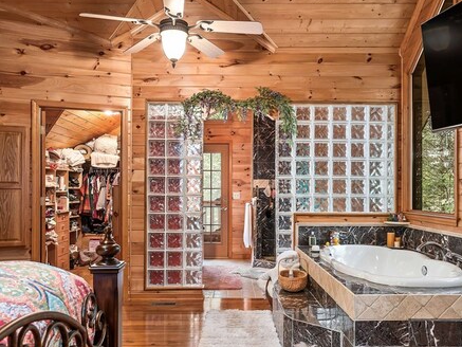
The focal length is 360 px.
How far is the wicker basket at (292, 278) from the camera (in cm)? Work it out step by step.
Edges: (277, 278), (308, 278)
Real span ≈ 26.5 cm
Span in the image = 308 - 277 = 31 px
Depth = focal length × real span / span in the image = 360 × 26.5 / 31 = 307.7 cm
